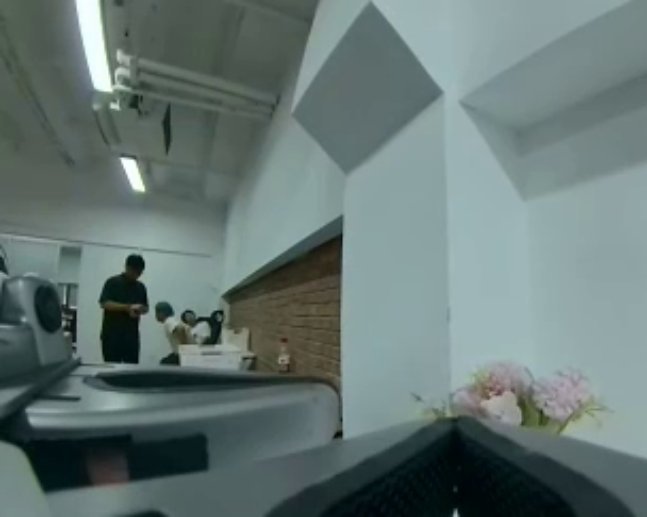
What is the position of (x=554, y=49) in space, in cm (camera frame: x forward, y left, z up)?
(31.0, -28.0, 29.4)

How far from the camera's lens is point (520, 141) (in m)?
0.510

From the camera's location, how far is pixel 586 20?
0.250m

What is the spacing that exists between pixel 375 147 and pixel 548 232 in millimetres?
403

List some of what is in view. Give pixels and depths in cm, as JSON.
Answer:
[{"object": "blooms", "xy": [518, 396], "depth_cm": 25.3}]

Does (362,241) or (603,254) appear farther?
(362,241)

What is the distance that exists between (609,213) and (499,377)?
319 millimetres

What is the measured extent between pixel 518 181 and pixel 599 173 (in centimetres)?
15.9

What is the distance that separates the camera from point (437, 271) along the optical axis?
0.445 m

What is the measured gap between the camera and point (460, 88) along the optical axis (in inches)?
18.48

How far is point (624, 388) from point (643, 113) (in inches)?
16.69

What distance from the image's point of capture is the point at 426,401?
1.457 ft

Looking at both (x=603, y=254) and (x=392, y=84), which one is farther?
(x=392, y=84)

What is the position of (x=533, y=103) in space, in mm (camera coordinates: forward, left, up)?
(427, -327, 272)

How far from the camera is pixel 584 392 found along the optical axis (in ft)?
0.732

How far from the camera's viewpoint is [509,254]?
47.1 centimetres

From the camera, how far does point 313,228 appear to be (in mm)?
1169

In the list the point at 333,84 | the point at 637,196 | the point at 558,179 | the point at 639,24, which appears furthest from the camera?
the point at 333,84
